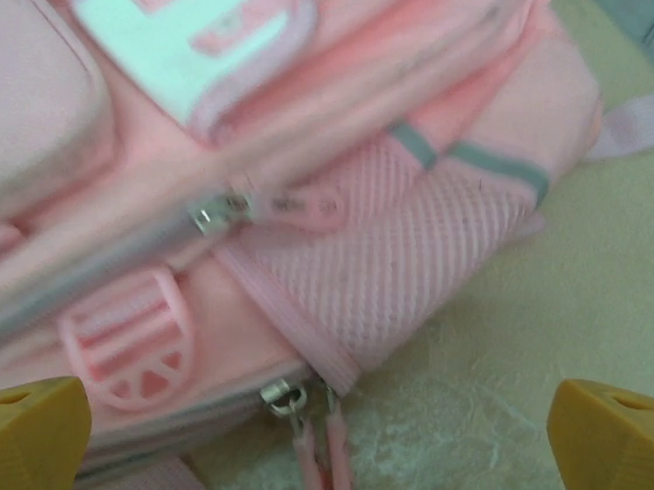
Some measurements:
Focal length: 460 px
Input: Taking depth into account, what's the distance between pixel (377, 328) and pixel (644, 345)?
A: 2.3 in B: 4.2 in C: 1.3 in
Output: B
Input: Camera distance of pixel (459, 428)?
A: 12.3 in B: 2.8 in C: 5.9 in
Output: C
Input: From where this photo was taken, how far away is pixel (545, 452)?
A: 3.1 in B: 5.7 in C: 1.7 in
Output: B
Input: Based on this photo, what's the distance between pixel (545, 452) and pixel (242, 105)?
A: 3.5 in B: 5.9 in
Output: B
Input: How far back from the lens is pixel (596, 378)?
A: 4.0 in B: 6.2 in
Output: B
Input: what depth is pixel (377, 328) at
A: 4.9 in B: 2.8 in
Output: A
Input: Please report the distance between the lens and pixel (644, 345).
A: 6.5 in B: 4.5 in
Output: A
